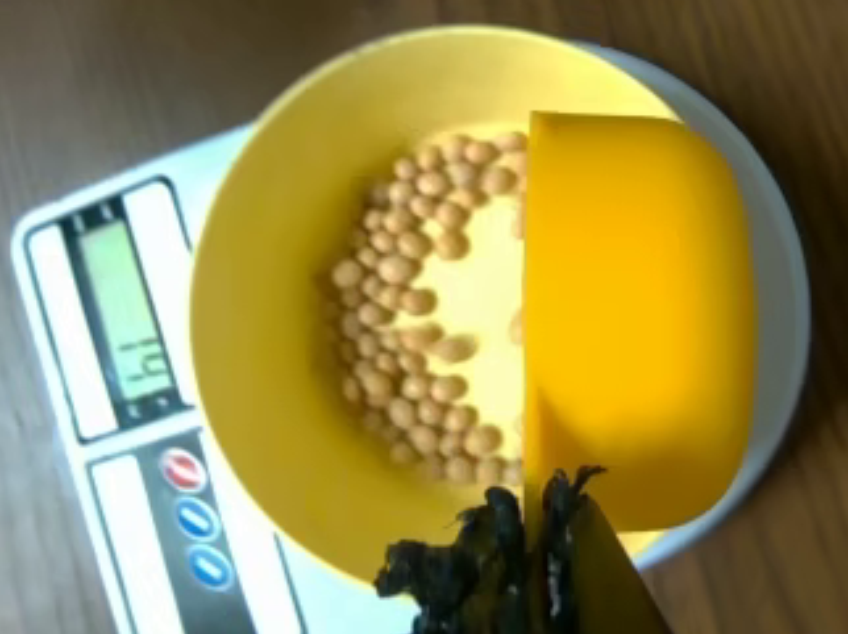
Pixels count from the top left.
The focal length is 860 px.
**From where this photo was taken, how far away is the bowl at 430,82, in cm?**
Approx. 19.1 cm.

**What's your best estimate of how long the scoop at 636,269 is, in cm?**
Approx. 5.9 cm.

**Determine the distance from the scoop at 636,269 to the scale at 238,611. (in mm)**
Approx. 189 mm.

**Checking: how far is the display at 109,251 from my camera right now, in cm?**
Approx. 25.4 cm.

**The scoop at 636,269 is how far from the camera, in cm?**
Approx. 11.5 cm.

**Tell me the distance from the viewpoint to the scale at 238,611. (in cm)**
Approx. 24.4 cm.

